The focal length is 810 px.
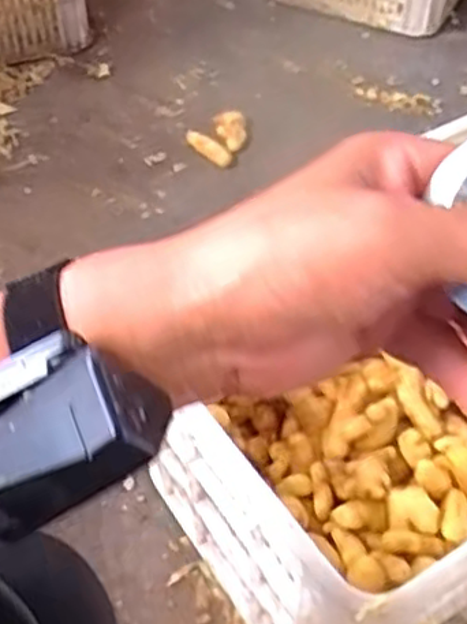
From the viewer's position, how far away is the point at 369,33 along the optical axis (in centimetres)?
147.9

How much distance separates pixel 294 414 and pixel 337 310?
60.9 cm

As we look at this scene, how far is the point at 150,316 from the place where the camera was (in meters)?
0.247

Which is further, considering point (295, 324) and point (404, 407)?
point (404, 407)

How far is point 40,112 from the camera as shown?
1332 mm

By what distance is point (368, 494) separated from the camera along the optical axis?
74.6 centimetres

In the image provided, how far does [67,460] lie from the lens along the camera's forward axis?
0.217 m

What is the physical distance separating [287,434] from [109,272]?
59.4 cm

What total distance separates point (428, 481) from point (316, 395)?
0.474ft

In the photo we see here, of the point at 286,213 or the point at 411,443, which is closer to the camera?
the point at 286,213

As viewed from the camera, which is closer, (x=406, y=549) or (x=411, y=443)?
(x=406, y=549)

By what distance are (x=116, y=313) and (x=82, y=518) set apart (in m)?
0.683

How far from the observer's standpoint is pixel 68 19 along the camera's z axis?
140.6cm

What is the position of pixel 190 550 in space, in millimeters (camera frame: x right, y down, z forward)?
(-44, 246, 836)

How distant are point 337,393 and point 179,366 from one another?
585 mm

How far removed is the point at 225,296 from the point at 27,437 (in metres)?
0.070

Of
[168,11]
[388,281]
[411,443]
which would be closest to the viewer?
[388,281]

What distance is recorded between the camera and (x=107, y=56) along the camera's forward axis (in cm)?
140.2

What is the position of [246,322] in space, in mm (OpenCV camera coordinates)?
(4, 3, 248)

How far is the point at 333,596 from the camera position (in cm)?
52.9

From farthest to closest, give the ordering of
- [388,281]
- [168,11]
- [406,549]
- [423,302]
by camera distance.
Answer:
[168,11], [406,549], [423,302], [388,281]

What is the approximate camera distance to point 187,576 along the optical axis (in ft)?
2.701

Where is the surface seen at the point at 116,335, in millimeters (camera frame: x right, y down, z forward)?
(-36, 7, 249)
